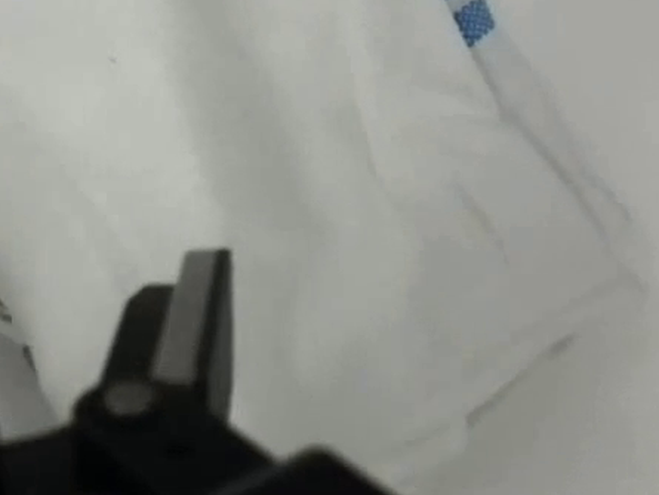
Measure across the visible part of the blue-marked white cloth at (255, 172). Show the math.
Actual size ≈ 16.7 cm
Edge pixels: (18, 320), (506, 17)
Size in the image = √((506 - 18)² + (320 - 17)²) = 574 px
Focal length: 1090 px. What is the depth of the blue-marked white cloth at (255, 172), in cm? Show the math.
Depth = focal length × actual size / size in the image = 1090 × 16.7 / 574 = 31.7 cm
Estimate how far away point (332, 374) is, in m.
0.31
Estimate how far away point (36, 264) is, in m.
0.29
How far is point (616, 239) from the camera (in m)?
0.34
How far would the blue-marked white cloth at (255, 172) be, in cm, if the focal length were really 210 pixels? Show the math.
Depth = focal length × actual size / size in the image = 210 × 16.7 / 574 = 6.1 cm
